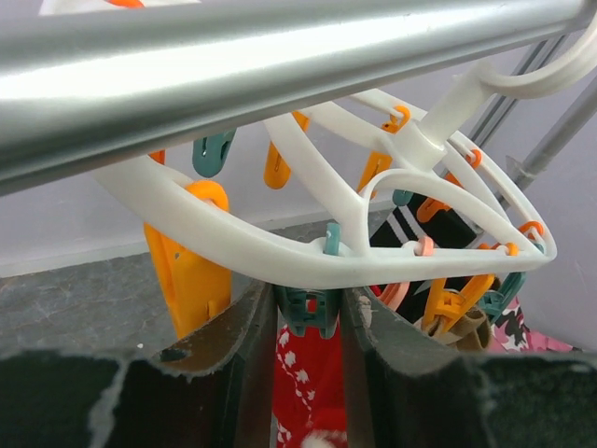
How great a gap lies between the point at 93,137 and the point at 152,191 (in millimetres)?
26

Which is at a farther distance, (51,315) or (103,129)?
(51,315)

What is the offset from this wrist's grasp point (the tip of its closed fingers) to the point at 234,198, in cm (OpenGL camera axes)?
(-10.9, 6.1, -52.2)

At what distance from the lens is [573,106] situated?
1.122ft

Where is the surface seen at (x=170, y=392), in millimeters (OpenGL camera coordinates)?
(-13, -18, -43)

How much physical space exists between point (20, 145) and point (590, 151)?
761 mm

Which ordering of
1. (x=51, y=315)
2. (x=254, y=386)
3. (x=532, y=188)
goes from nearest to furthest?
(x=254, y=386)
(x=51, y=315)
(x=532, y=188)

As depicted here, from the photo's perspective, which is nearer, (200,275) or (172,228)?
(172,228)

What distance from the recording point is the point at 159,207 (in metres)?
0.090

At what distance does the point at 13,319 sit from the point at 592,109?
695 millimetres

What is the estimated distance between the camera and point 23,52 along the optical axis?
5.6cm

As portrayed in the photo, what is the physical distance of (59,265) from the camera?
598 millimetres

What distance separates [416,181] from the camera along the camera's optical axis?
17.7 centimetres

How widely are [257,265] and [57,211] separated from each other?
554 mm

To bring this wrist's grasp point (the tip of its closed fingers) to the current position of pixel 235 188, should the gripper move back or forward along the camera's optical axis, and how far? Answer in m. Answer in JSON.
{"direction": "forward", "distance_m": 0.505}

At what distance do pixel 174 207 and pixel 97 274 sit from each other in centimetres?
58.4

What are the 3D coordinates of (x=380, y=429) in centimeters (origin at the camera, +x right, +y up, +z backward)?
(1.2, -3.1, -6.1)

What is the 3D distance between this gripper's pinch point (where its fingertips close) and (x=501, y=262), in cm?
9.2

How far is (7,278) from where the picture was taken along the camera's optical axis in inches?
22.41

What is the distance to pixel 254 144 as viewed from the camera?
597 millimetres

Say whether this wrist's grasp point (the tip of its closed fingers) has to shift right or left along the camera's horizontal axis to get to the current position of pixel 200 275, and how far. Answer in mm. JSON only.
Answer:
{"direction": "left", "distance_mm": 32}

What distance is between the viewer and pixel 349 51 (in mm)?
83

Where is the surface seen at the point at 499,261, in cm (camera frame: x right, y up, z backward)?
(9.0, -1.7, -17.6)

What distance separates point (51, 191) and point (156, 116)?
55.0 cm

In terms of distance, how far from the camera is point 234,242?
97 millimetres

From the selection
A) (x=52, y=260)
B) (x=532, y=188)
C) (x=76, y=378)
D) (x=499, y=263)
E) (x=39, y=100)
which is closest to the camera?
(x=76, y=378)

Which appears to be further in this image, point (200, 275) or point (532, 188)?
point (532, 188)
